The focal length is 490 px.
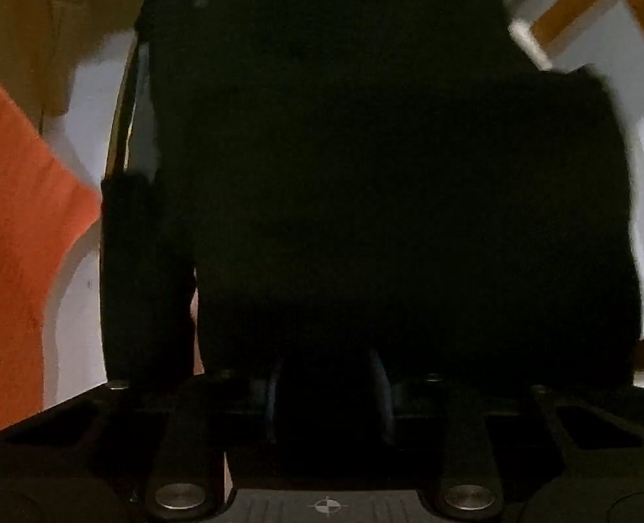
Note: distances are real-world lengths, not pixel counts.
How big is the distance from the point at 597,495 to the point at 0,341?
54.7 centimetres

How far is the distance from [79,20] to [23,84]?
171mm

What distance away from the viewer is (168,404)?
0.088 meters

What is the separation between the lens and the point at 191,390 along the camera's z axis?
0.318 feet

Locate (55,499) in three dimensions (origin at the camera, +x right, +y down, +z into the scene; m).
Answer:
(-0.037, 0.033, 0.055)

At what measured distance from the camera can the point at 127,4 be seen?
83.0 cm

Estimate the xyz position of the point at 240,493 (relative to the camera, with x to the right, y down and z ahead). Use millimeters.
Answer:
(-11, 32, 62)

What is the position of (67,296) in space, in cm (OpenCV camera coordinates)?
(-40.9, 6.0, 71.8)

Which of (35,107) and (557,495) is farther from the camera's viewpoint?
(35,107)

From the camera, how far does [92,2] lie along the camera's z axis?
2.680 ft

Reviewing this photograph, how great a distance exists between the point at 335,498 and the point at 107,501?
0.103 ft

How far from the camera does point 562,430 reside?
0.241ft

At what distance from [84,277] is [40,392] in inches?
8.96

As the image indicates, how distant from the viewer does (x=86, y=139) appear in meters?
0.772

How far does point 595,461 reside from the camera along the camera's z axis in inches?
2.50

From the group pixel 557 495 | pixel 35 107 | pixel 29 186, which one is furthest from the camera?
pixel 35 107

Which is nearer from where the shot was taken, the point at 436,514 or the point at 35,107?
the point at 436,514

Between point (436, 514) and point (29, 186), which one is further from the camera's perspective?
point (29, 186)

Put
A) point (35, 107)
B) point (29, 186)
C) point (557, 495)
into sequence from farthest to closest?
point (35, 107), point (29, 186), point (557, 495)

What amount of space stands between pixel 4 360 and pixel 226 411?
49.0 cm

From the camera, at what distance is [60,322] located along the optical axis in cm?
70.7

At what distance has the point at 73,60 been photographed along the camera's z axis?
2.593 feet
